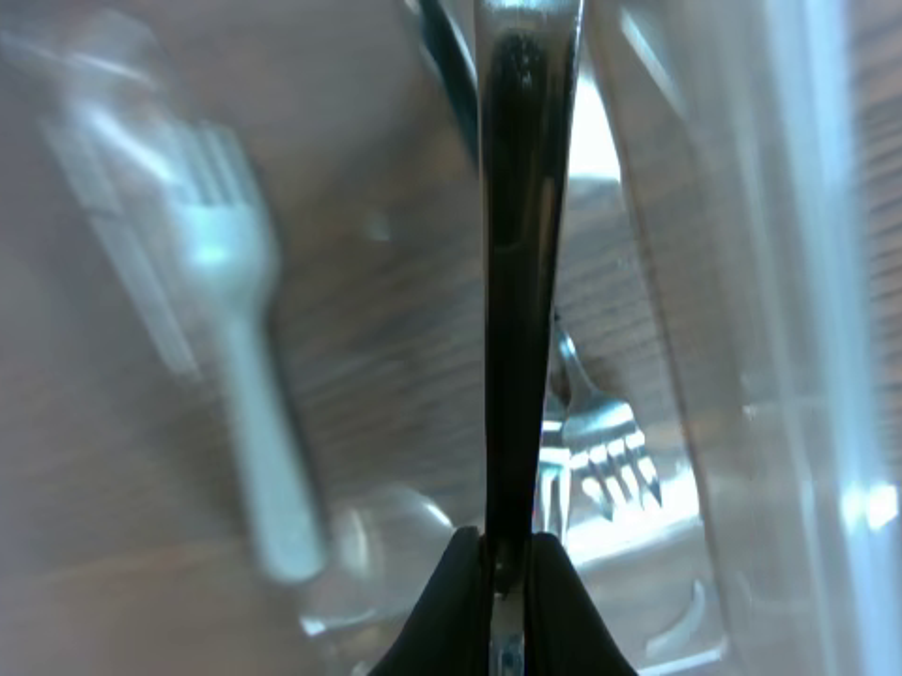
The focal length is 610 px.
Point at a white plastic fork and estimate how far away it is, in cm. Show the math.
Pixel: (228, 252)
Edge pixels: (197, 125), (310, 577)
Apparent span = sqrt((310 - 197)^2 + (577 - 125)^2) = 466 px
Physical span: about 16.3 cm
Distance from the camera = focal length * physical span / apparent span = 610 * 16.3 / 466 = 21.3 cm
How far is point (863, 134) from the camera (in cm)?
18.6
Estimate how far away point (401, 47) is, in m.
0.178
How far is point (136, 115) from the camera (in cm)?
18.3
